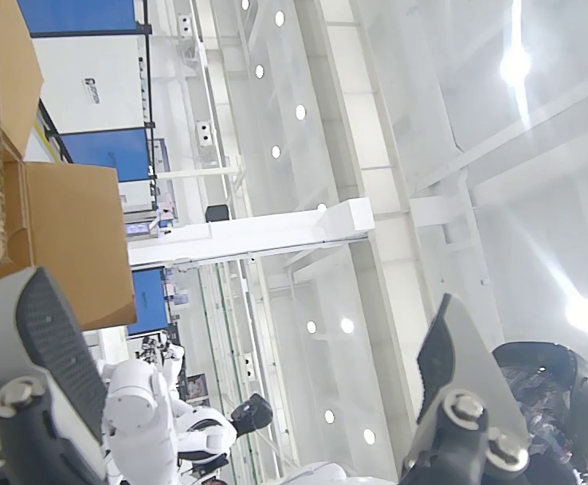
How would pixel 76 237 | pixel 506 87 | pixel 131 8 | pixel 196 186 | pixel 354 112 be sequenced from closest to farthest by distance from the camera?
pixel 76 237 → pixel 131 8 → pixel 506 87 → pixel 354 112 → pixel 196 186

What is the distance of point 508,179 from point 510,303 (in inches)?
53.49

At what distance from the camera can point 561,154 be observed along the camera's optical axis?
3.892 metres

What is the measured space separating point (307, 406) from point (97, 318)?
22.389ft

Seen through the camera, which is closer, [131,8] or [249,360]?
[131,8]

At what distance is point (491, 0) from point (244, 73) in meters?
4.286

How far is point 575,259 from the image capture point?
12.648 ft

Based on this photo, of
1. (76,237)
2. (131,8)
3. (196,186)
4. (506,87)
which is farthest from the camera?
(196,186)

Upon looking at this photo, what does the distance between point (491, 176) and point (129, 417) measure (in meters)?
4.758

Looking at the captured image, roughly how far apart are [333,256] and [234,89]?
11.864ft

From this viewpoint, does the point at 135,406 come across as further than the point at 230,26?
No

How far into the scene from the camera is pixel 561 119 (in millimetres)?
3867

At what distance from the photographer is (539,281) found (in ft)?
13.653

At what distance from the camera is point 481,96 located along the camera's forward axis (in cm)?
438.2

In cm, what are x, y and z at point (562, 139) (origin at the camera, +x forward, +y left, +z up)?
(387.4, -253.2, 96.7)

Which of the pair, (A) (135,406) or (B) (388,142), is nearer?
(A) (135,406)

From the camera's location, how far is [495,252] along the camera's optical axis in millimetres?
4557

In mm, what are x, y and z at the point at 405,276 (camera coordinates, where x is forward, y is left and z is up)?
(5099, -1439, -452)

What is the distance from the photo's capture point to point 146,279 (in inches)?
249.68

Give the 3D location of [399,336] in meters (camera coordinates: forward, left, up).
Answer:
(4.892, -1.328, -1.191)

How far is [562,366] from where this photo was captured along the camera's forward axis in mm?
519

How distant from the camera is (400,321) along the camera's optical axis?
4.951 metres

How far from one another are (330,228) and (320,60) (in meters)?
2.390
